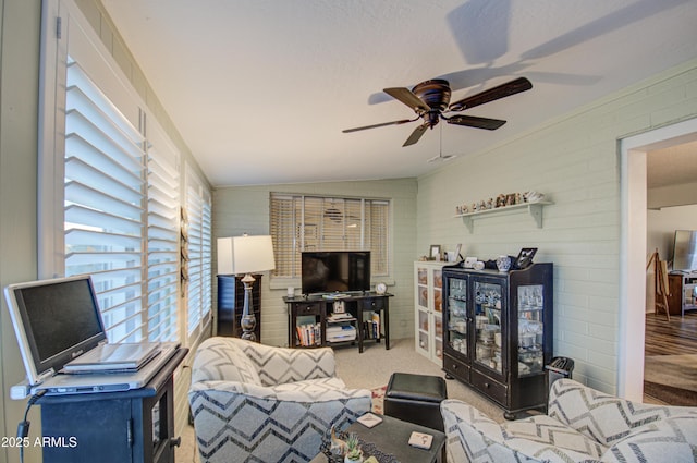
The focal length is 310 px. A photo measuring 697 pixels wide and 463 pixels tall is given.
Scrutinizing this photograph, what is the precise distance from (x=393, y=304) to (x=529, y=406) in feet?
8.46

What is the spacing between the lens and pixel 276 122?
237 cm

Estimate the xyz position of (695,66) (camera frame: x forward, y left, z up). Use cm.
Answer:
(199, -221, 105)

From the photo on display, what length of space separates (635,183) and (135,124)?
3.35m

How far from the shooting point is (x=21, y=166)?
0.78 m

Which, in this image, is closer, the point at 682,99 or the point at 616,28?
the point at 616,28

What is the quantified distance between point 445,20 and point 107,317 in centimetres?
199

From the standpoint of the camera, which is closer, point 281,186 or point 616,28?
point 616,28

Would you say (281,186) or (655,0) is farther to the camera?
(281,186)

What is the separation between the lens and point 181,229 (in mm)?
2375

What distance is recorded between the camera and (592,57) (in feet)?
6.25

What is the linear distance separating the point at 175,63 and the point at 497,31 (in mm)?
1601

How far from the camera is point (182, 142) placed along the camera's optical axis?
2.52 metres

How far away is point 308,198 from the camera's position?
4965 millimetres

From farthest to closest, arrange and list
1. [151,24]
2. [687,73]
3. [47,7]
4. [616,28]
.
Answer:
1. [687,73]
2. [616,28]
3. [151,24]
4. [47,7]

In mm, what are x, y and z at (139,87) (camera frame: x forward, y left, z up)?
(1566, 1044, 720)

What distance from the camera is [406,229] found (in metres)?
5.32

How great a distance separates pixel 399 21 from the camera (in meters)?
1.42

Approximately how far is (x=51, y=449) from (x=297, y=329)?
147 inches

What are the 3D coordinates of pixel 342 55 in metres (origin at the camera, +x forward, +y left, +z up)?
(1.62, 0.03, 0.91)

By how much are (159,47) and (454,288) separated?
336cm

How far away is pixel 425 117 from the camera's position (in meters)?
2.14

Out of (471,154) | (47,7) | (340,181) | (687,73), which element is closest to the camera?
(47,7)
